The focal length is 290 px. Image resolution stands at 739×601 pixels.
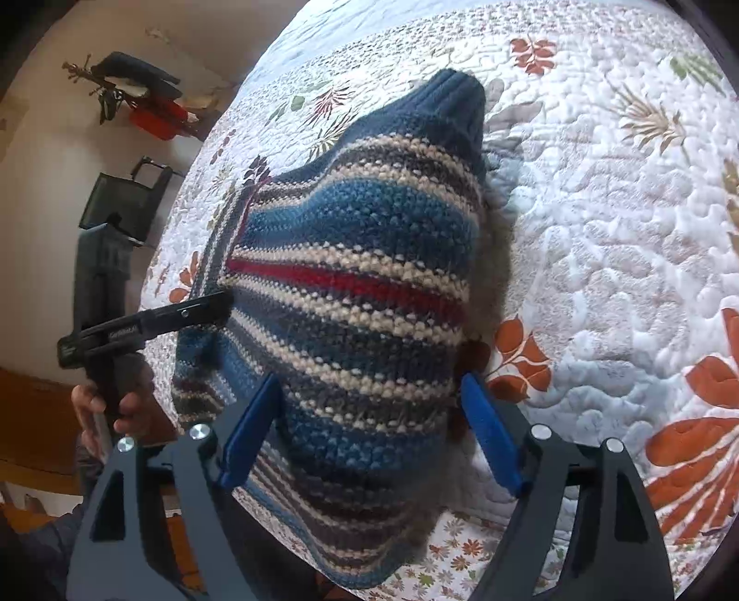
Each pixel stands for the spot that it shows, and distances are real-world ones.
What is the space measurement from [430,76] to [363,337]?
0.996 ft

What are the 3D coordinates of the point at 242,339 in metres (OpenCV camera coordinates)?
(-0.081, 0.023, 0.165)

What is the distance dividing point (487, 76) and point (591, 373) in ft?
0.852

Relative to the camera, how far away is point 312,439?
10.4cm

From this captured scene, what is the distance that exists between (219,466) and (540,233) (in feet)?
0.600

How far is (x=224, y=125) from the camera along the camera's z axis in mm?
568

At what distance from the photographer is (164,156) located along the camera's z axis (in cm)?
146.9

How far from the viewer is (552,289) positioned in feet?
0.425

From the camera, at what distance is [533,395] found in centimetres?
12.3

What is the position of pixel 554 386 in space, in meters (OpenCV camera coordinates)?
(0.093, 0.042, 0.118)

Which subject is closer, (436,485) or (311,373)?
(311,373)

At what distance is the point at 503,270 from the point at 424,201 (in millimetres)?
74

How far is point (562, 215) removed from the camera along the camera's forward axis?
0.434ft

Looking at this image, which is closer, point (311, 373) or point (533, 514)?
point (533, 514)

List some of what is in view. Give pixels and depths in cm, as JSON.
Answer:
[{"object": "sweater", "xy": [360, 259], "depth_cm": 10.3}, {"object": "quilt", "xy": [601, 231], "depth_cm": 11.6}]

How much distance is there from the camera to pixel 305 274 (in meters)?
0.115

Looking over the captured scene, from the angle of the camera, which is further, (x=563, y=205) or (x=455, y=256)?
(x=563, y=205)

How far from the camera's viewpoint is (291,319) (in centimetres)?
11.8
